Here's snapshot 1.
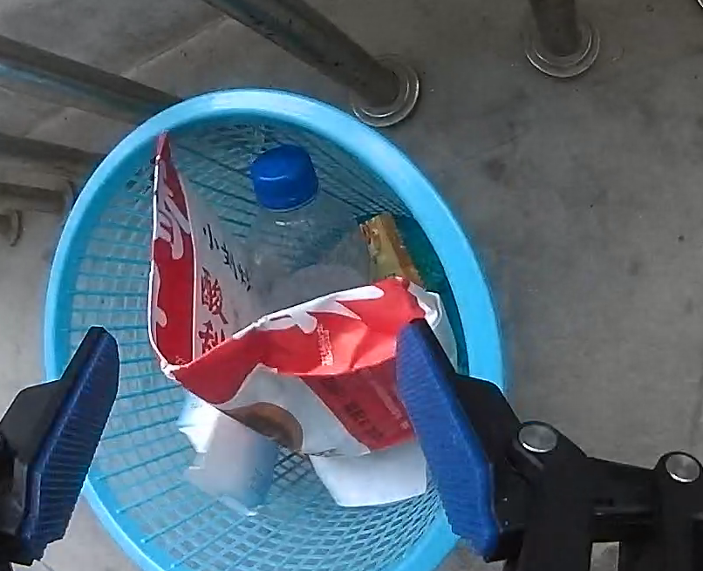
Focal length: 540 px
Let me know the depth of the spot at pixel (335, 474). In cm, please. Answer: 29cm
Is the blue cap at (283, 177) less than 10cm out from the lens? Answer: no
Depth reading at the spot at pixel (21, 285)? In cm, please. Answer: 68cm
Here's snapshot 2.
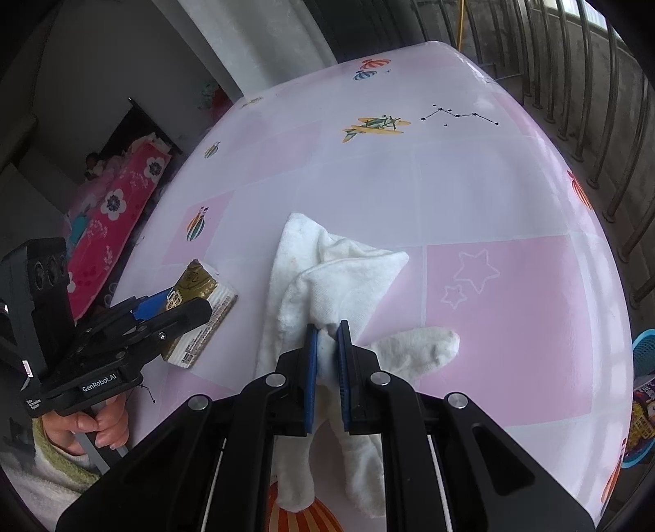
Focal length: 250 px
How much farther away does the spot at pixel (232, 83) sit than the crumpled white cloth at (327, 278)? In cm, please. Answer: 55cm
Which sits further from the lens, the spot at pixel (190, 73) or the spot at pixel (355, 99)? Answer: the spot at pixel (190, 73)
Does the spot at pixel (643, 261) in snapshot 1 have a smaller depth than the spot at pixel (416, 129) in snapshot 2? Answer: no
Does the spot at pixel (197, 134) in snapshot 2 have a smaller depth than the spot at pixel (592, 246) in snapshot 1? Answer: no
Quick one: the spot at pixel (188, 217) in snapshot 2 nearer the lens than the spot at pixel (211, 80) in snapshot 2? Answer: yes
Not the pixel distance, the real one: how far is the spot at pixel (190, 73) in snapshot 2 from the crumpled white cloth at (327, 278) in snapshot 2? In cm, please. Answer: 196cm
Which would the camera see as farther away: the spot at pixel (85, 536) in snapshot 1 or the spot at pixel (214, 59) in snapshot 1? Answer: the spot at pixel (85, 536) in snapshot 1
